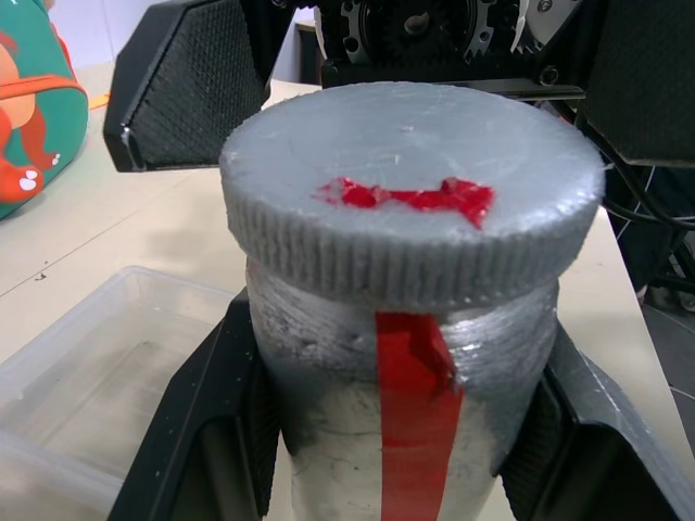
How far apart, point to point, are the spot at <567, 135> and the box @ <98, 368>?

About 23.9 centimeters.

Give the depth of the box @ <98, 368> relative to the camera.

About 22.1 centimeters.

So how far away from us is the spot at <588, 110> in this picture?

About 9.5 centimeters.

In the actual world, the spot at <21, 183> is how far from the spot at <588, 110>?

About 36.5 centimeters.

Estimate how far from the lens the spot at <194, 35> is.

About 6.9 centimeters.

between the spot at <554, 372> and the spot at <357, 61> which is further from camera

The spot at <357, 61>.

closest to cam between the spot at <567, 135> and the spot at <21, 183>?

The spot at <567, 135>.

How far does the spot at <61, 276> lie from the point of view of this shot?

About 28.0 centimeters.

